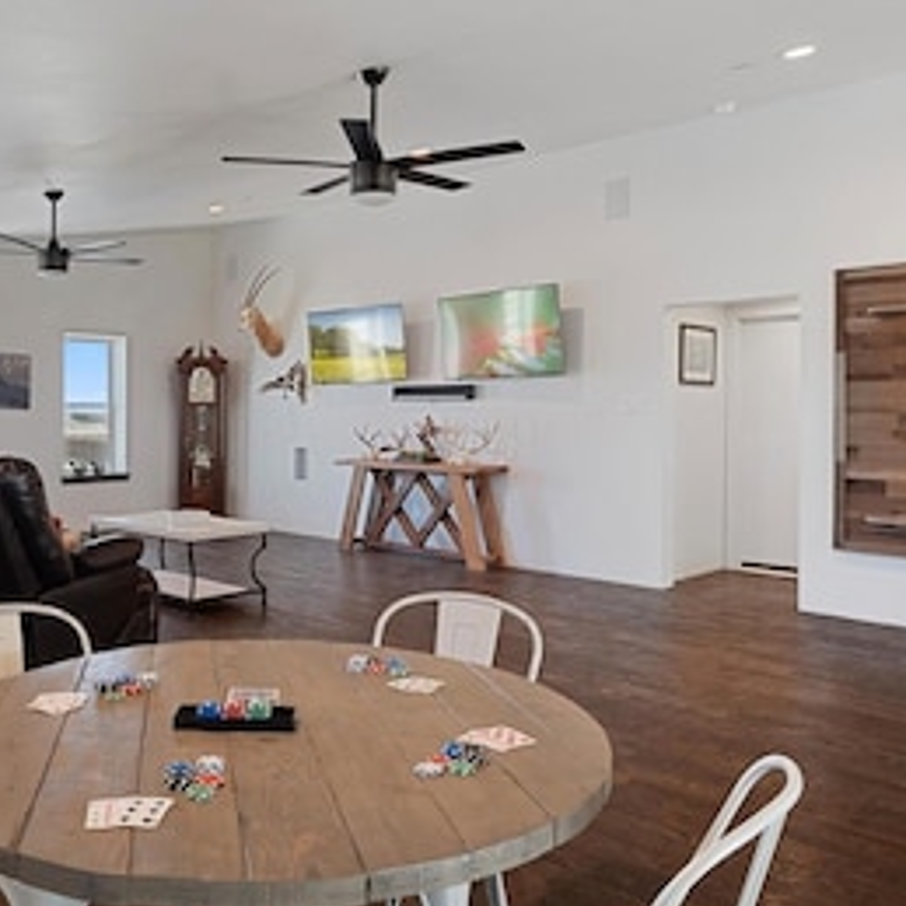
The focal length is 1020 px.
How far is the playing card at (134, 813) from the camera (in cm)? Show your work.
Edges: (85, 814), (169, 811)
Real size ≈ 12.1 cm
Size in the image = √((169 - 85)² + (814 - 811)²) = 84 px
Distance from the camera = focal length · real size / size in the image = 1020 · 12.1 / 84 = 146.9 cm
